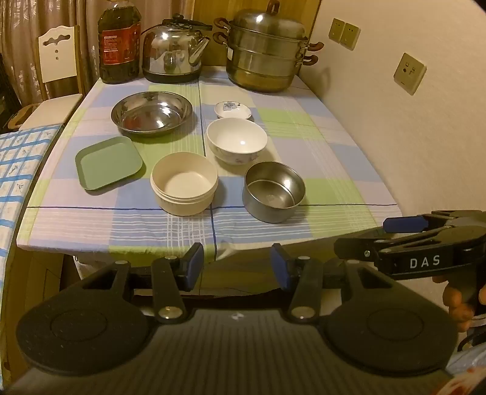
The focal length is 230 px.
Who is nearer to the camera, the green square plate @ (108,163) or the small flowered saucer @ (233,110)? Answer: The green square plate.
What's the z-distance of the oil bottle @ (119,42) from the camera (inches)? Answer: 21.6 in.
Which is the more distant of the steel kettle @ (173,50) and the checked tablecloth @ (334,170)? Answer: The steel kettle.
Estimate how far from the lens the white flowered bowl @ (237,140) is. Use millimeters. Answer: 489 mm.
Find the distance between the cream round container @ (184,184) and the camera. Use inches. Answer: 16.9 in.
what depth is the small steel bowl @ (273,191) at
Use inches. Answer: 17.6 in.
